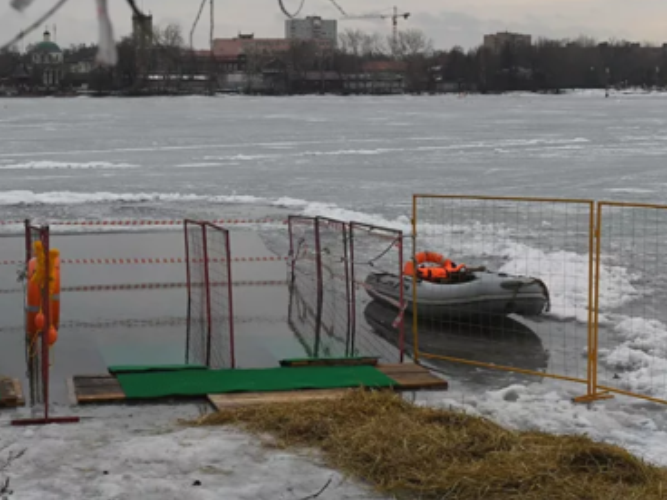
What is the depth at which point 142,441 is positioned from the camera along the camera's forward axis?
7157 mm

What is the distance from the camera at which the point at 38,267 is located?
30.5ft

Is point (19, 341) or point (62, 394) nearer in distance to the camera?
point (62, 394)

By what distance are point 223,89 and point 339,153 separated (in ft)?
136

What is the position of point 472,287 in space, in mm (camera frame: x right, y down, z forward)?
(1600, 433, 13165)

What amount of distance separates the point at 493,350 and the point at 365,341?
4.61 feet

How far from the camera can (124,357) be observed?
11.0 m

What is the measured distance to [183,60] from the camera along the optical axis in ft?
9.05

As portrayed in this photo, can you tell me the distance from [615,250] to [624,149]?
97.8 feet

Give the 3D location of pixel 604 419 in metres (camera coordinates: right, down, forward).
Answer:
(2.03, 1.28, 8.61)

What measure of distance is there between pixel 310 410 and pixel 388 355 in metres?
4.01

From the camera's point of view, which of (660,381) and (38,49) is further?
(660,381)

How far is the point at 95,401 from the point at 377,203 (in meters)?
18.8

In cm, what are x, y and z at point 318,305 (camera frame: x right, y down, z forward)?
(-20, 69, 1397)

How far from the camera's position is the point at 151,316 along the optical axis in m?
13.1

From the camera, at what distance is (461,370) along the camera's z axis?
10877 mm

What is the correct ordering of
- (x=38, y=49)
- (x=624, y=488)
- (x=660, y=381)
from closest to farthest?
(x=38, y=49)
(x=624, y=488)
(x=660, y=381)

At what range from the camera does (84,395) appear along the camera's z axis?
342 inches

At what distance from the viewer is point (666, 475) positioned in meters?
6.26

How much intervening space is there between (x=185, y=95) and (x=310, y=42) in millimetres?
447

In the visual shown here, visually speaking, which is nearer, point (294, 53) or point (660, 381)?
point (294, 53)

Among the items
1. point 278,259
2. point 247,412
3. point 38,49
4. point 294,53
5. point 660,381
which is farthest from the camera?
point 278,259

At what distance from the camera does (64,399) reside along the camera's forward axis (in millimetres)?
8897
